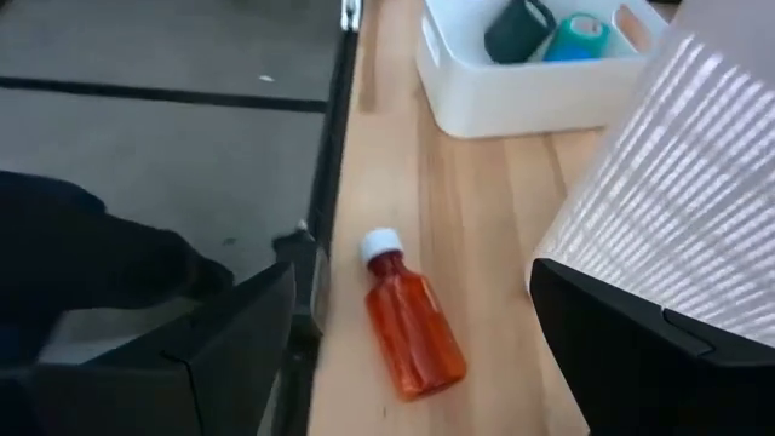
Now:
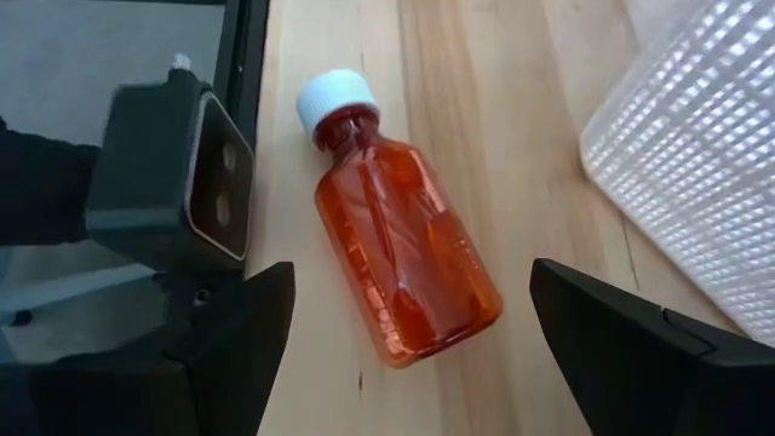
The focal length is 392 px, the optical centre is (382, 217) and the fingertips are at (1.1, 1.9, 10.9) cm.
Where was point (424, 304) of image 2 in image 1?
[423, 366]
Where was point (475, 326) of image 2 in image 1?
[452, 379]
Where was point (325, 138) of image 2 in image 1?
[373, 268]
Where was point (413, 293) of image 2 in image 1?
[417, 359]
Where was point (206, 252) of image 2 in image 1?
[312, 330]
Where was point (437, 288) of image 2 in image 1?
[430, 357]
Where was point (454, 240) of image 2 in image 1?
[442, 329]
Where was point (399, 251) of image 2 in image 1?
[411, 335]
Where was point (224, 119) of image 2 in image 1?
[324, 259]
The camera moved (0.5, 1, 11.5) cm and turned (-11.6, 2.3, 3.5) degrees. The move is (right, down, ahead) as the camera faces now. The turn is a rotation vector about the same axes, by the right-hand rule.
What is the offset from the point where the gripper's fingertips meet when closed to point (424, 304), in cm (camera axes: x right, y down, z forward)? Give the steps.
Match in image 1: (423, 366)
Lens distortion: small
With the camera's turn undone = (423, 366) rotated by (11.6, -2.3, -3.5) degrees = (412, 278)
Disparity in y = 278 - 304 = -26 px
Pixels from centre = 278 - 217 = 61 px
Depth = (focal length * move down - pixels from centre * move ahead) / disparity = (392 * 1 - 61 * 11.5) / (-26) = (392 - 701.5) / (-26) = -309.5 / (-26) = 11.9 cm
Right of the camera = (x - centre x) * depth / focal length = (424 - 382) * 11.9 / 392 = 1.3 cm
Down from the camera = (y - centre y) * depth / focal length = (304 - 217) * 11.9 / 392 = 2.6 cm
From the fingertips = (right, down, depth) - fingertips = (1.3, 2.6, 11.9) - (1.1, 1.9, 10.9) = (0.2, 0.7, 1.0) cm
Between the fingers? maybe
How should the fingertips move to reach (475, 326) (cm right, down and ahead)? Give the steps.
Match in image 1: (452, 379)
Lens distortion: small
With the camera's turn undone = (452, 379) rotated by (11.6, -2.3, -3.5) degrees = (439, 288)
Disparity in y = 288 - 326 = -38 px
Pixels from centre = 288 - 217 = 71 px
Depth = (focal length * move down - pixels from centre * move ahead) / disparity = (392 * 1 - 71 * 11.5) / (-38) = (392 - 816.5) / (-38) = -424.5 / (-38) = 11.2 cm
Right of the camera = (x - centre x) * depth / focal length = (475 - 382) * 11.2 / 392 = 2.7 cm
Down from the camera = (y - centre y) * depth / focal length = (326 - 217) * 11.2 / 392 = 3.1 cm
From the fingertips = (right, down, depth) - fingertips = (2.7, 3.1, 11.2) - (1.1, 1.9, 10.9) = (1.6, 1.2, 0.3) cm
Between the fingers? maybe
